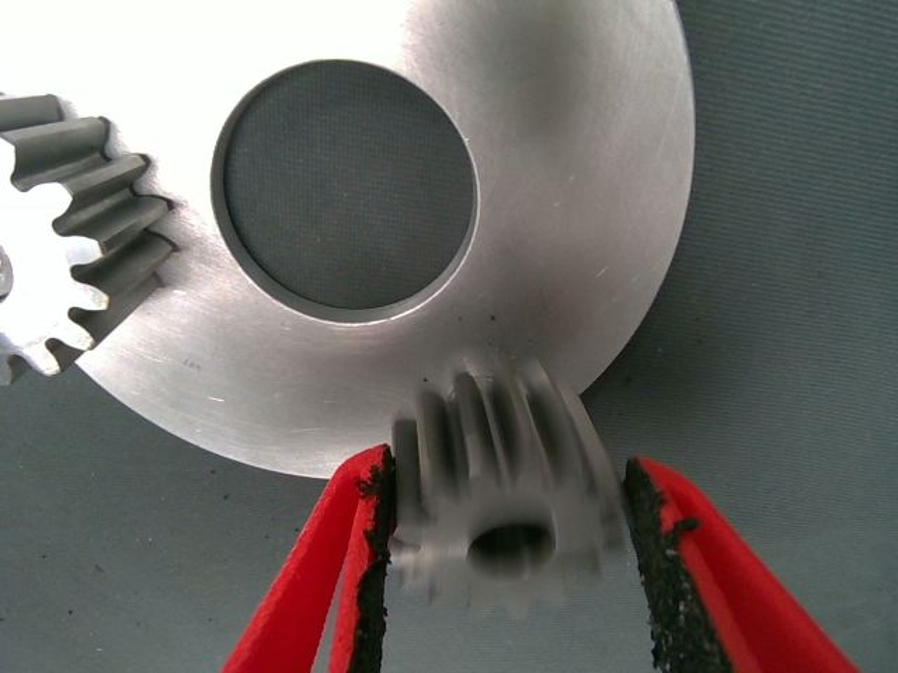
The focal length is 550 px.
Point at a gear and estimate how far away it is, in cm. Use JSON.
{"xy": [79, 253], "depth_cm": 7.7}
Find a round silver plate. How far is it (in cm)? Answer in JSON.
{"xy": [566, 97], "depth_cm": 9.9}
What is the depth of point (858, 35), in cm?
10.4
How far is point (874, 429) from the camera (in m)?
0.154
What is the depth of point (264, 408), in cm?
12.4
